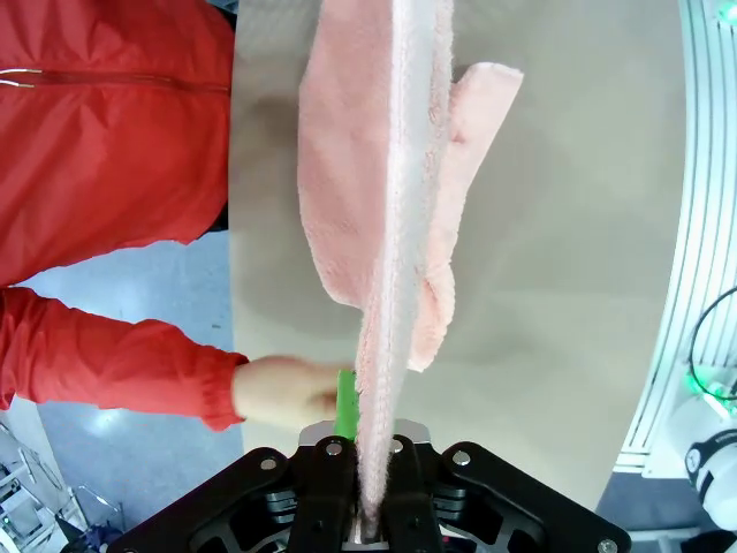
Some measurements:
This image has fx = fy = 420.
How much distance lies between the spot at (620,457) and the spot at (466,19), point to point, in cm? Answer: 77.5 cm.
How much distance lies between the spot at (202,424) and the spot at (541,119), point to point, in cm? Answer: 207.3 cm.
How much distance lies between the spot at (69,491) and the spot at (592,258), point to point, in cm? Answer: 422.2 cm.
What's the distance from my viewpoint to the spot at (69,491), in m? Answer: 2.758 m.
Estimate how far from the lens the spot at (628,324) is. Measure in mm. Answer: 454 mm.
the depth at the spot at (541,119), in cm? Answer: 42.9 cm.
